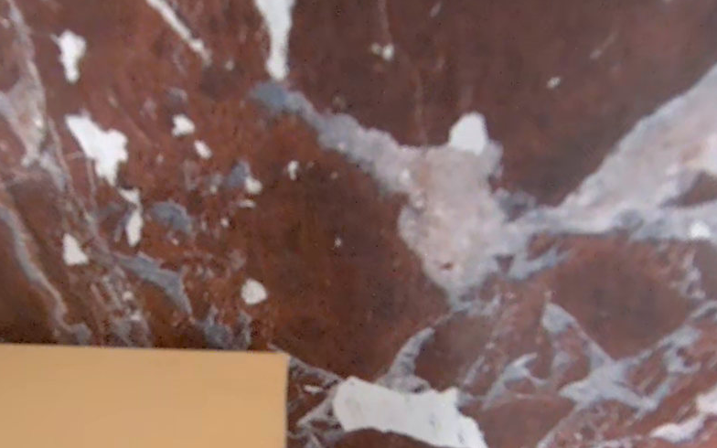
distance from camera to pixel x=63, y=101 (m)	0.082
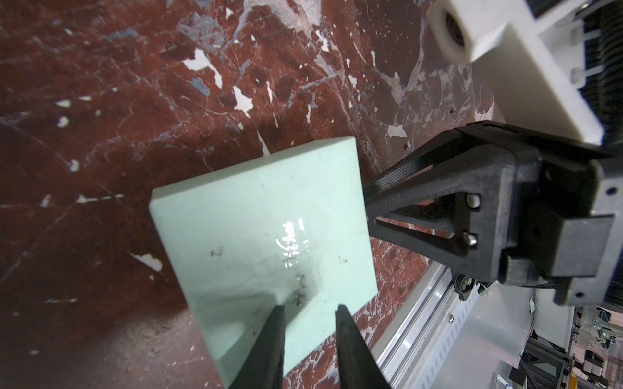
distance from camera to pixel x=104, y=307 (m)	0.091
